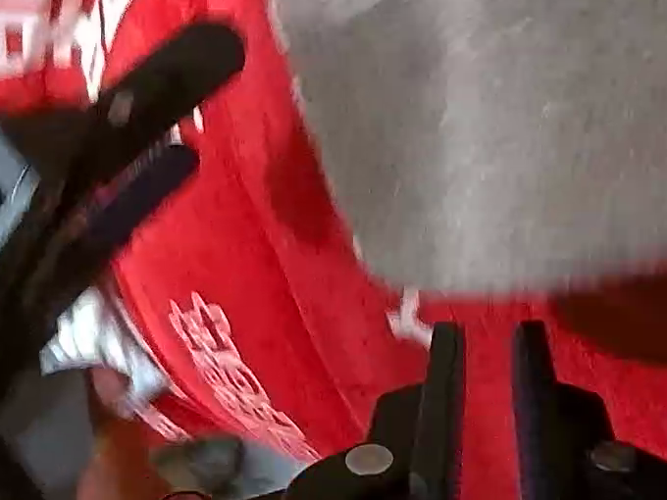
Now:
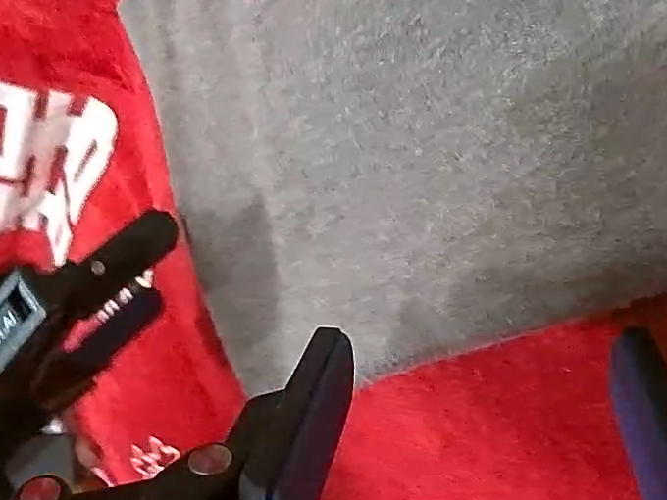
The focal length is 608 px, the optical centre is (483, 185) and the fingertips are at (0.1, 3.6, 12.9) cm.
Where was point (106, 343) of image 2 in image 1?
[126, 215]
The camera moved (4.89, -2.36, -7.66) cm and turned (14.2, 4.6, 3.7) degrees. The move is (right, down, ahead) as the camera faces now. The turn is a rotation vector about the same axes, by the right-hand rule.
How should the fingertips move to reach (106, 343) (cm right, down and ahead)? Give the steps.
In image 1: (126, 215)
Lens distortion: too large to triangulate
Estimated depth ≈ 23.6 cm
Right of the camera ≈ -17.5 cm
Down from the camera ≈ 7.3 cm
From the fingertips = (right, down, depth) - fingertips = (-17.5, 7.3, 23.6) - (0.1, 3.6, 12.9) = (-17.6, 3.7, 10.7) cm
Would the fingertips close on that exact spot? no
